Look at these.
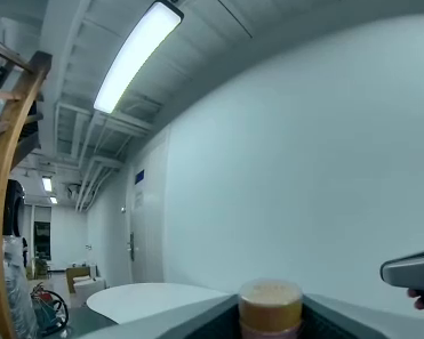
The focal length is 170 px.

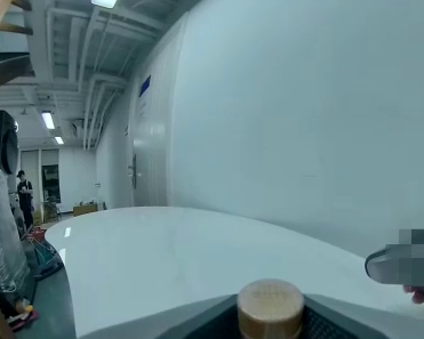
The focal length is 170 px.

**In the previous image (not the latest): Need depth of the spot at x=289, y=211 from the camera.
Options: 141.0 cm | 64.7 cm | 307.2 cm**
64.7 cm

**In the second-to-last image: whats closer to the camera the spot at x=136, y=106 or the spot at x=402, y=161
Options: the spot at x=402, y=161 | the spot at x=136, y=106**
the spot at x=402, y=161

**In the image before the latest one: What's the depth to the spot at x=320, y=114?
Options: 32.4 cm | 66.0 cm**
66.0 cm

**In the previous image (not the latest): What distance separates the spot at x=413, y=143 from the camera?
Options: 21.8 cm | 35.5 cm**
35.5 cm

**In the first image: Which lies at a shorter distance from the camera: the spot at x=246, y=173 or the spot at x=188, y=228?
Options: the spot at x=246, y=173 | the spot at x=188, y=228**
the spot at x=246, y=173

